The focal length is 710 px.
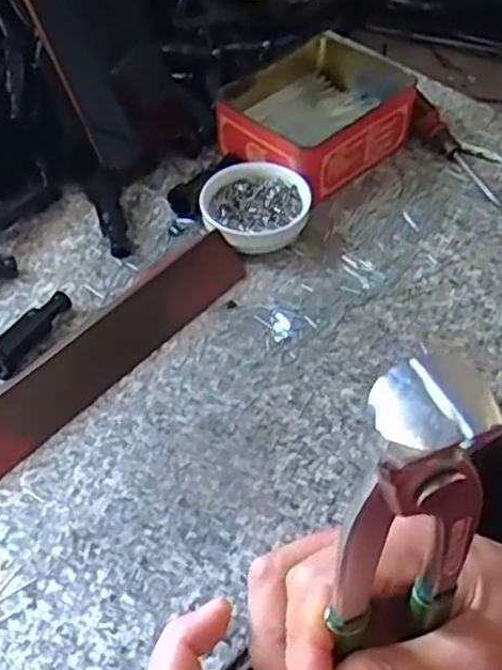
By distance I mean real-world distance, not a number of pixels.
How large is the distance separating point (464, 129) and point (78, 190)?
304 mm

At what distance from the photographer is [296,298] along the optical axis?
459mm

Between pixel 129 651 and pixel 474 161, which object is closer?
pixel 129 651

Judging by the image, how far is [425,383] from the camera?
5.22 inches

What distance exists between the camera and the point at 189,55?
0.559 metres

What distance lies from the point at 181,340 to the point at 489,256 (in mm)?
214

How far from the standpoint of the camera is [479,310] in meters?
0.450

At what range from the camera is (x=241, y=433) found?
393 millimetres

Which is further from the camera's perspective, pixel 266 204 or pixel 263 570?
pixel 266 204

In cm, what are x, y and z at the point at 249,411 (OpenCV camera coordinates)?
(-0.2, 4.5, 40.2)

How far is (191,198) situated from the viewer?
1.624ft

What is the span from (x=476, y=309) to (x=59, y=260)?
278mm

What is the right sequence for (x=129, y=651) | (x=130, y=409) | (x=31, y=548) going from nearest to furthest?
(x=129, y=651) → (x=31, y=548) → (x=130, y=409)

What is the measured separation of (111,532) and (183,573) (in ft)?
0.143

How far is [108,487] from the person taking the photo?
0.370m

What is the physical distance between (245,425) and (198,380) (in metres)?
0.043

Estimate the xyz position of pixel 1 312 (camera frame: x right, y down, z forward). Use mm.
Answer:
(-163, -13, 457)

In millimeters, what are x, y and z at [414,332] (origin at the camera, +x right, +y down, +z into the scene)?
(100, 1, 440)

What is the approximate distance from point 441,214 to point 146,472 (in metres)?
0.281

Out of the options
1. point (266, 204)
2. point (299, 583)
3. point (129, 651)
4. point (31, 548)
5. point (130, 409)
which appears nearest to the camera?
point (299, 583)

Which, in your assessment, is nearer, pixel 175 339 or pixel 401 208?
pixel 175 339

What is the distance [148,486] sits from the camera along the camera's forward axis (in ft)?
1.217

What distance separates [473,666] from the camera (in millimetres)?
212
